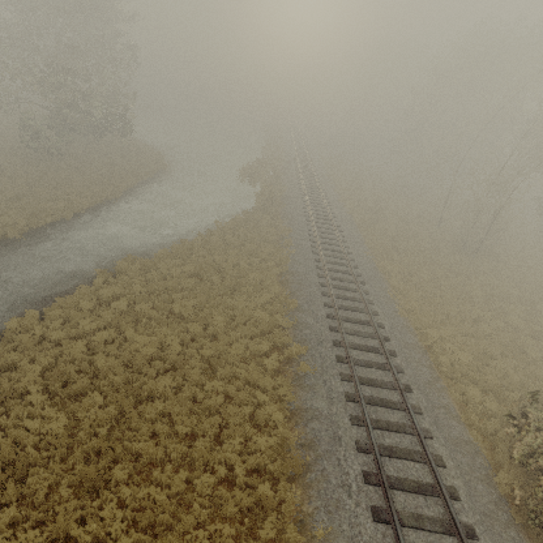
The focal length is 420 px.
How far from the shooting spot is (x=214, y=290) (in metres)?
19.4

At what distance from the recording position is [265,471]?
462 inches

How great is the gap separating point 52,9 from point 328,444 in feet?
110

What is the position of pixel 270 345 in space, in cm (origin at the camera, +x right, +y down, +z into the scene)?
(-9, 282, 1640)

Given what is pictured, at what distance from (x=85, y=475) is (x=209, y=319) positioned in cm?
777

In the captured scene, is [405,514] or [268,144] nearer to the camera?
[405,514]

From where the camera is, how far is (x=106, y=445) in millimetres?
10516

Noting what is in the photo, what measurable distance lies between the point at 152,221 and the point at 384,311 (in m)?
15.5

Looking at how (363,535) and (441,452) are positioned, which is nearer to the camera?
(363,535)

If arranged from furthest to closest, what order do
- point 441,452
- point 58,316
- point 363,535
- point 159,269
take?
point 159,269 > point 58,316 > point 441,452 > point 363,535

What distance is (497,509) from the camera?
11.8m

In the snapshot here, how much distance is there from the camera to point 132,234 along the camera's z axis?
2429cm

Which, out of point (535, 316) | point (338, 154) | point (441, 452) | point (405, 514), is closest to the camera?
point (405, 514)

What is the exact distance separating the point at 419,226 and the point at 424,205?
789 centimetres

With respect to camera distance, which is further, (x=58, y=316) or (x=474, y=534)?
(x=58, y=316)

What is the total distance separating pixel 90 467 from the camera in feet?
33.7

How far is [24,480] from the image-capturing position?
943cm

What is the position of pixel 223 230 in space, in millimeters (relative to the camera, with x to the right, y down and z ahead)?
(-3040, -2607, 25728)

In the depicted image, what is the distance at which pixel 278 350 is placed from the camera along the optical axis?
16.7 metres

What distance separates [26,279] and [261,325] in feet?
34.8
